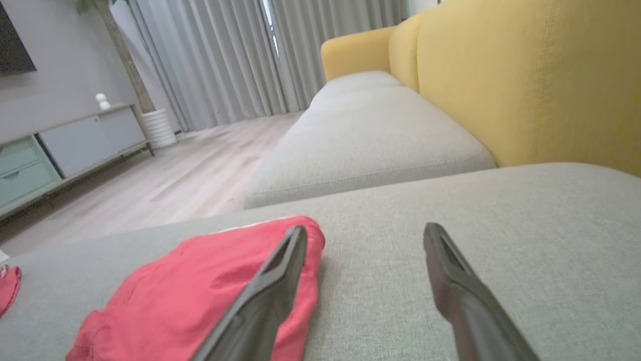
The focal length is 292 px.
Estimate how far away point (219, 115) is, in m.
3.598
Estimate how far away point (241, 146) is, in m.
2.456
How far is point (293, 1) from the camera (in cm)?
305.6
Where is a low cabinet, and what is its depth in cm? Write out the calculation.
Position in the image: (59, 146)
Opposite edges: (42, 130), (66, 183)
Apparent size = sqrt((66 - 42)^2 + (183 - 130)^2) = 58 px
Real size ≈ 36.1 cm
Distance = focal length * real size / apparent size = 292 * 36.1 / 58 = 181.7 cm
